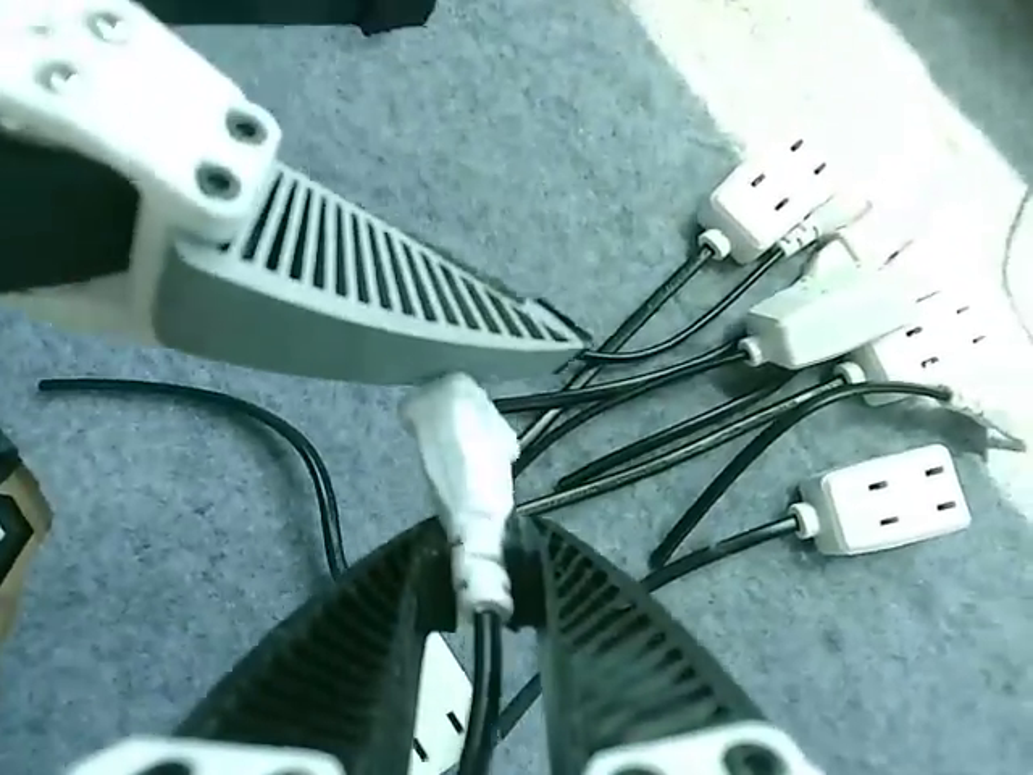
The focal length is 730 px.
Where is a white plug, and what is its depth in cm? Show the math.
Location: (460, 460)
Endpoints: (444, 376), (513, 603)
Size in the image = sqrt((513 - 444)^2 + (603 - 376)^2) = 237 px
True size: about 3.8 cm
Distance = focal length * true size / size in the image = 730 * 3.8 / 237 = 11.7 cm
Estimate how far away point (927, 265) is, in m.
0.282
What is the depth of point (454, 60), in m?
0.270
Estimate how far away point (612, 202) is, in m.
0.268
